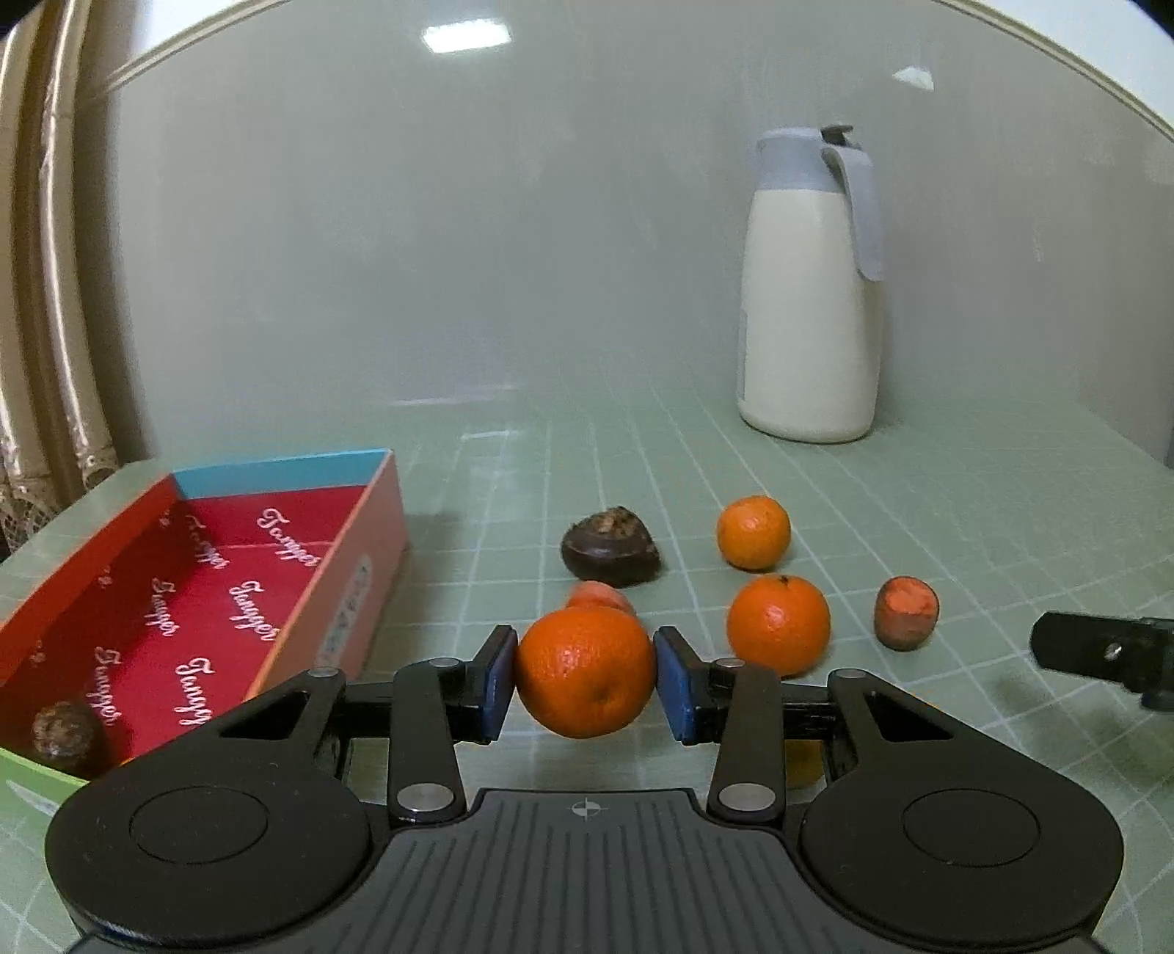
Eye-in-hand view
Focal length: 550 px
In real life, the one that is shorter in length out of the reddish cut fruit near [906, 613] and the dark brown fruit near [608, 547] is the reddish cut fruit.
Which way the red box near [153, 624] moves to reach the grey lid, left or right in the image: right.
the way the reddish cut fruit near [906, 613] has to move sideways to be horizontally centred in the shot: left.
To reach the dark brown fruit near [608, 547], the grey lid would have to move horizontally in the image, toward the left.
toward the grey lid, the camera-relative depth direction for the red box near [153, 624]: farther
